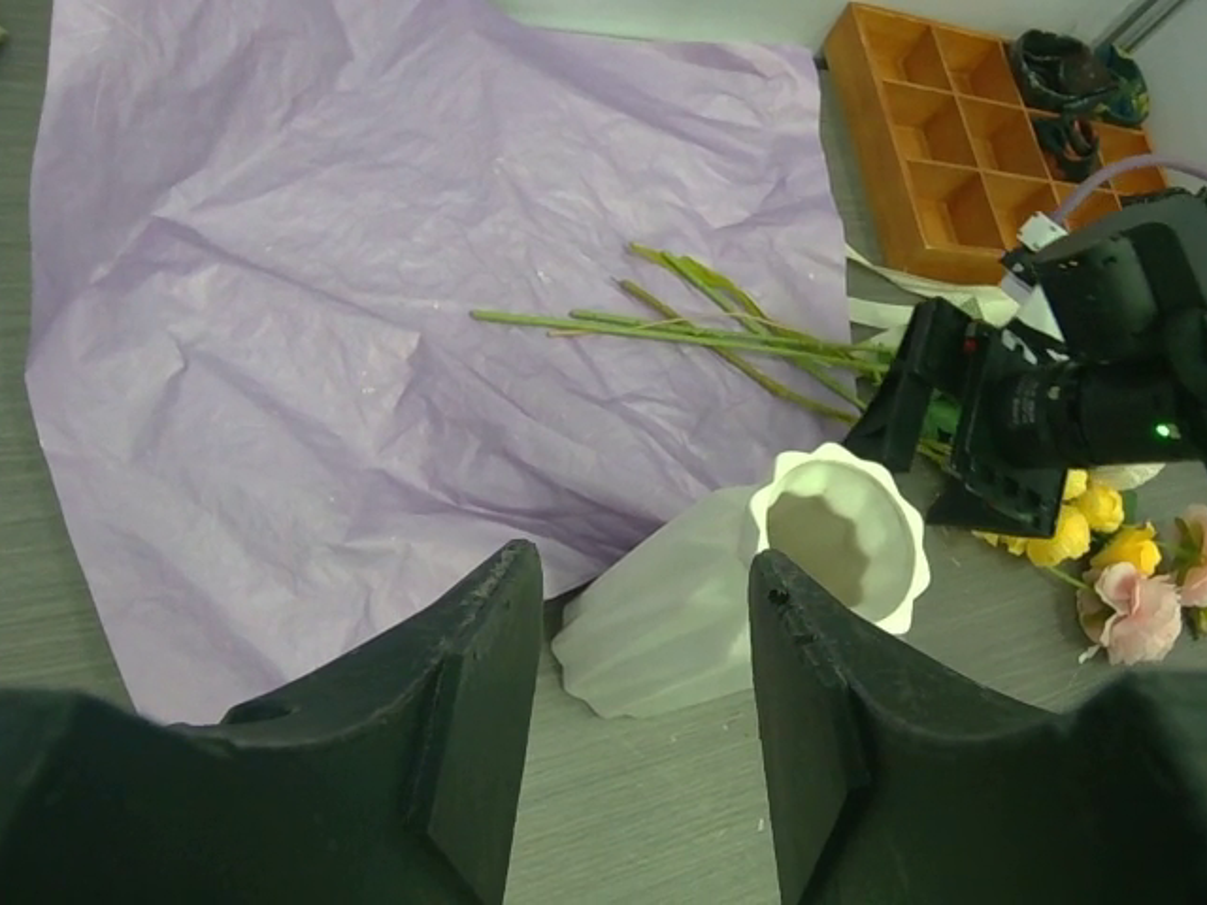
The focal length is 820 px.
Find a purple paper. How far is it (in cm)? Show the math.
Location: (334, 170)
Endpoints: (29, 361), (719, 361)
Size in pixels = 719 − 29 = 690 px
Real size ≈ 39.8 cm
Depth = focal length × real size / size in pixels = 820 × 39.8 / 690 = 47.3 cm
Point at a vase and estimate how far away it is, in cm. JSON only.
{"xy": [651, 641], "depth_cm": 34.6}
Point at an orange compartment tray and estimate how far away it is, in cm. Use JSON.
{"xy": [957, 168], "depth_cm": 69.6}
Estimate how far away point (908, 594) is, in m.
0.276
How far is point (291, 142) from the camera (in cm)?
51.7
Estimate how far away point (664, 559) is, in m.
0.333
